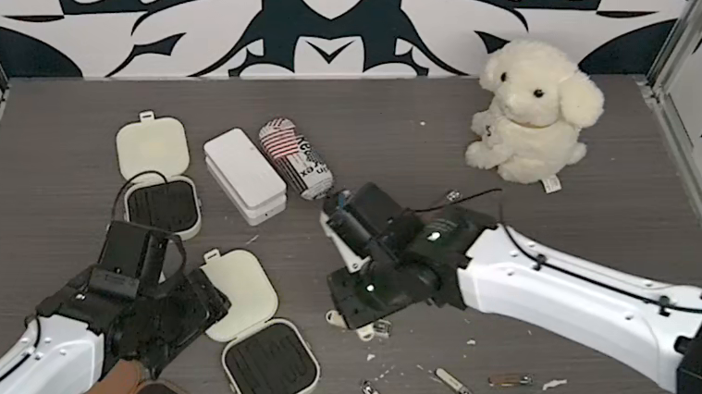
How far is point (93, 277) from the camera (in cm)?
68.9
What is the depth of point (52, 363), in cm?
55.6
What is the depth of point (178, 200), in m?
1.06
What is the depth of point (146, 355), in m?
0.79
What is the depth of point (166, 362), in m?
0.81
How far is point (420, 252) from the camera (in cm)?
61.3
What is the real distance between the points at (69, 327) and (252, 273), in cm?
39.5
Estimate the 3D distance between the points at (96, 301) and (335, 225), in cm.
23.4
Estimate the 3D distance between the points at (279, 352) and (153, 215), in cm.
28.3
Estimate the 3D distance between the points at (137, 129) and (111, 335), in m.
0.55
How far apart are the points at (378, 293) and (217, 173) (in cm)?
40.9
